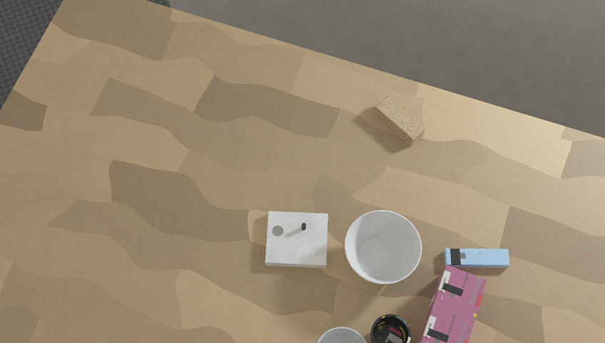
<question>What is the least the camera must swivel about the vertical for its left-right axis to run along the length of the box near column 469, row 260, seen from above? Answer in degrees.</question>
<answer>0</answer>
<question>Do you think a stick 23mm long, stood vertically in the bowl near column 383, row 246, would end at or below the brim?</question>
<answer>Yes.</answer>
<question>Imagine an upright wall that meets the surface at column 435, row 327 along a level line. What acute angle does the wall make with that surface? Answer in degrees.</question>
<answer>90</answer>
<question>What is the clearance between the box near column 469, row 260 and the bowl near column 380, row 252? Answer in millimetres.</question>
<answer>45</answer>
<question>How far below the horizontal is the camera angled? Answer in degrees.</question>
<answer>66</answer>
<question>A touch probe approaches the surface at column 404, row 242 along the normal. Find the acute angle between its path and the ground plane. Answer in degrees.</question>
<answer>30</answer>
